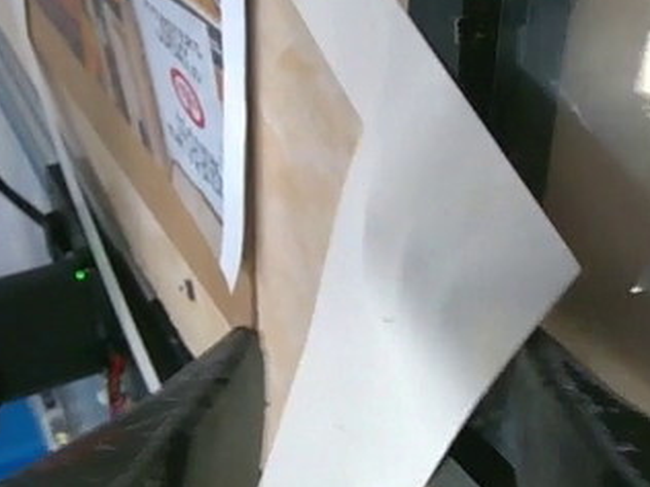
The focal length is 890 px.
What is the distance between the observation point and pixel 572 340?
0.480ft

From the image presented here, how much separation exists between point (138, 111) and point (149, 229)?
2.36 inches

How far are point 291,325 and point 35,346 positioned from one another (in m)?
0.218

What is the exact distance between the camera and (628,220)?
127 mm

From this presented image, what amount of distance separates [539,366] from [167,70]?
21.1 centimetres

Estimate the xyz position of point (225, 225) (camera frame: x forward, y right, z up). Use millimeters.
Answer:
(286, -31, 6)

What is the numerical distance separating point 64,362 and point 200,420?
36.7 centimetres

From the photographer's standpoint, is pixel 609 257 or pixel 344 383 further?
pixel 344 383

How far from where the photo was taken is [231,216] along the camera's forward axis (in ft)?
0.915

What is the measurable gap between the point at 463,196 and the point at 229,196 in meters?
0.134

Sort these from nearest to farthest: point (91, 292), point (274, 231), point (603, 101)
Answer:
point (603, 101) < point (274, 231) < point (91, 292)

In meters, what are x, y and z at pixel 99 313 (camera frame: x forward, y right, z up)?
(0.453, -0.110, -0.034)

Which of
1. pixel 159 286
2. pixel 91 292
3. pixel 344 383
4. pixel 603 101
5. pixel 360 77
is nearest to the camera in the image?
pixel 603 101

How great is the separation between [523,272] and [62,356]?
347 millimetres

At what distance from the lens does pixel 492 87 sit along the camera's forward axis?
5.39 inches

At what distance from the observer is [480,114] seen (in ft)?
0.455

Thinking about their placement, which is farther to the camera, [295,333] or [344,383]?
[295,333]

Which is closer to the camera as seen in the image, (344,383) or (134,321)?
(344,383)

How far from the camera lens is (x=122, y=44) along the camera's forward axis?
34.3cm

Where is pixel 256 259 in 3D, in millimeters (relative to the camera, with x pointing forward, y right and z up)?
(279, -21, -5)

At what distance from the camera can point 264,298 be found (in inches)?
11.09

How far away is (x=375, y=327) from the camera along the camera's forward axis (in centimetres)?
20.3

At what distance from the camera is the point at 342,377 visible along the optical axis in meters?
0.234
